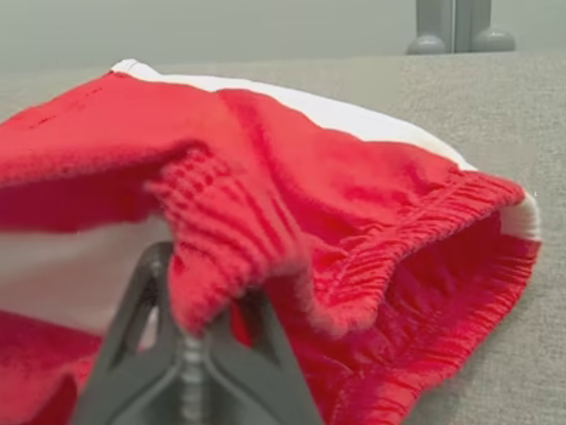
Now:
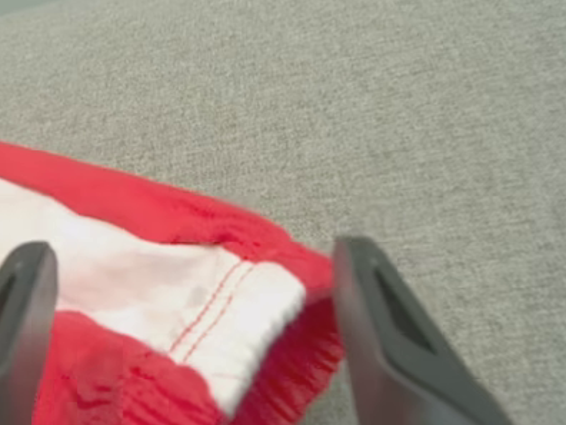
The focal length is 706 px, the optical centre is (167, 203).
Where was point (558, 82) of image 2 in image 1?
out of view
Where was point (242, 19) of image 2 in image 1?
[562, 111]
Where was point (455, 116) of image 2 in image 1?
out of view
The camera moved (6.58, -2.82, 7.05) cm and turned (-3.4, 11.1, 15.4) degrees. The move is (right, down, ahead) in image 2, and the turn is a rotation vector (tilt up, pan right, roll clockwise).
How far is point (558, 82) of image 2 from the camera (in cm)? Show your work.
Same point in image 1: out of view, so can't triangulate
Depth by eye ≈ 18.6 cm
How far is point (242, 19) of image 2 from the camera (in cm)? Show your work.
Same point in image 1: (562, 111)
Lens distortion: small
With the camera's turn undone = (562, 111) rotated by (3.4, -11.1, -15.4) degrees = (363, 0)
Parallax in x = 363 - 242 = 121 px
Pixels from centre = 363 - 167 = 196 px
Depth = (focal length × move right - pixels from centre × move ahead) / parallax = (706 × 6.58 - 196 × 7.05) / 121 = (4645.48 - 1381.8) / 121 = 3263.68 / 121 = 27.0 cm
